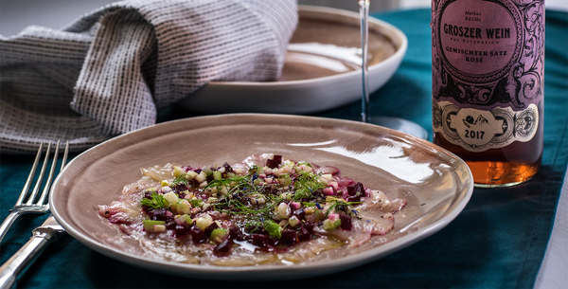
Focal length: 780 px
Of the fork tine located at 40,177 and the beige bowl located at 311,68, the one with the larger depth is the beige bowl.
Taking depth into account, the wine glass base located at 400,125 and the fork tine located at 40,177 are 24.6 cm apart.
